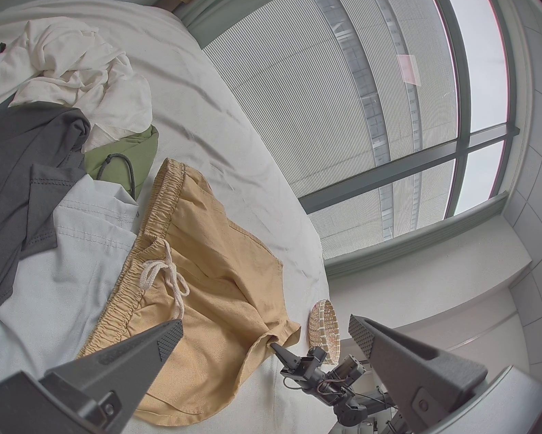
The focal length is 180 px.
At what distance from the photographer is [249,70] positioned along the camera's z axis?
2.948 feet

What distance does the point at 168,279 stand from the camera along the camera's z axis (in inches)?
7.57

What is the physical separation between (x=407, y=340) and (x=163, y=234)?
0.258 m

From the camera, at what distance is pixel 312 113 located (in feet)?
3.610

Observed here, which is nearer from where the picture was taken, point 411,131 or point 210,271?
point 210,271

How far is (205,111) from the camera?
19.21 inches

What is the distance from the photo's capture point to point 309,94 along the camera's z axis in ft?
3.330

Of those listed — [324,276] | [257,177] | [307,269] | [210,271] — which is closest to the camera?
[210,271]

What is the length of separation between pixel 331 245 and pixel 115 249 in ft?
6.442

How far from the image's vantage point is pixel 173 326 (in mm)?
75

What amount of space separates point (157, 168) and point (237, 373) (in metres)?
0.391

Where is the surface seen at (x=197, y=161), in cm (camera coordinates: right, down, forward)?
(-16.5, -12.9, 37.9)

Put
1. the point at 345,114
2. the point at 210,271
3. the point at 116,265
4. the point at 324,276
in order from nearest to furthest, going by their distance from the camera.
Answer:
1. the point at 116,265
2. the point at 210,271
3. the point at 345,114
4. the point at 324,276

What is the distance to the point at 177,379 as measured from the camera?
15.4 centimetres

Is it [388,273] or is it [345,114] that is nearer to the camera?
[345,114]

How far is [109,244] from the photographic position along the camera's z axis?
14.9 cm

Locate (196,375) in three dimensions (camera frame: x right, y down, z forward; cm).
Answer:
(-10.4, 22.3, 18.1)

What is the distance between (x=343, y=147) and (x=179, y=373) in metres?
1.481

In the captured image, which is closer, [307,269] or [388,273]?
[307,269]

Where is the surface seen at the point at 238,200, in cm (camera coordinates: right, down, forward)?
(-9.0, -4.7, 48.5)

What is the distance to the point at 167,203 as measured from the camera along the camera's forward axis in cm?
21.9

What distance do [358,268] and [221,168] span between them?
202.9cm

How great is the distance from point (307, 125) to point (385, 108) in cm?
58.8
